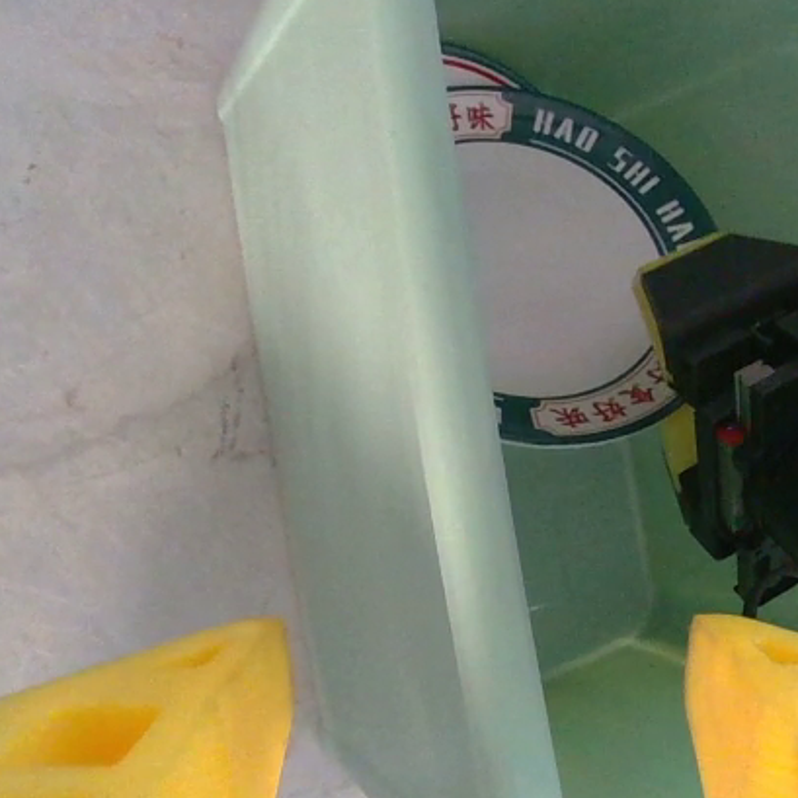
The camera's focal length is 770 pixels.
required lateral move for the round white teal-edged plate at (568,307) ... Right
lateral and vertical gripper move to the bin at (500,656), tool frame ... Right 0.3 cm, down 4.7 cm
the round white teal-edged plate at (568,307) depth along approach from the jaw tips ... 22.7 cm
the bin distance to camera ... 15.4 cm
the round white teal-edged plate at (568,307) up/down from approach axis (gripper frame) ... Down 4.4 cm
